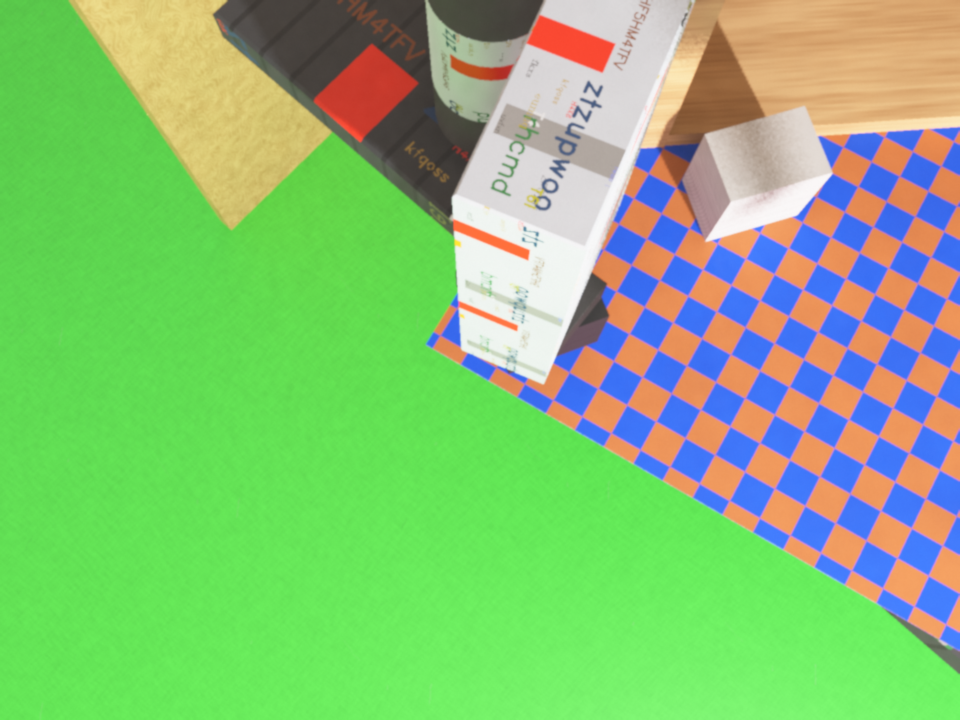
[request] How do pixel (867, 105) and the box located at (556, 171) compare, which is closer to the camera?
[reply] Between pixel (867, 105) and the box located at (556, 171), the lens is nearest to the box located at (556, 171).
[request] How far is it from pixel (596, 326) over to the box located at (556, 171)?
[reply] The vector from pixel (596, 326) to the box located at (556, 171) has a length of 21.3 centimetres.
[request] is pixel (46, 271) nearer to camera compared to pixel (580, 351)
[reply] Nope.
